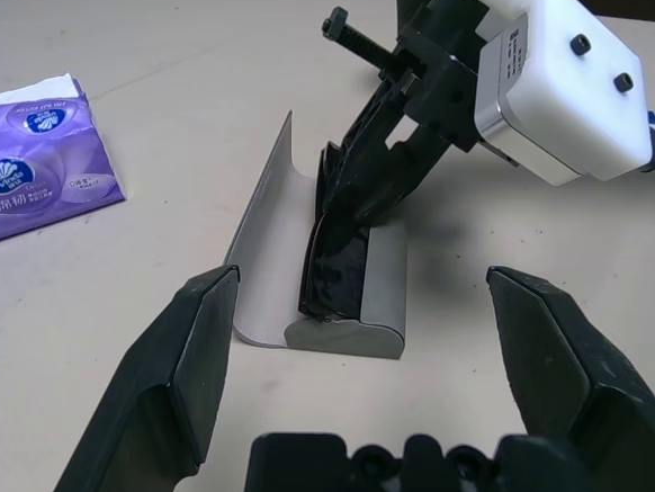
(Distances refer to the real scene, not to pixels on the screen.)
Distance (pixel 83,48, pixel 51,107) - 370 mm
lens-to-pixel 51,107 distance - 289 mm
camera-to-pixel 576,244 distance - 264 mm
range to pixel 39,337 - 233 mm
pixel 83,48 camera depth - 586 mm
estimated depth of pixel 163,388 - 78 mm
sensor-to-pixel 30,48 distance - 595 mm
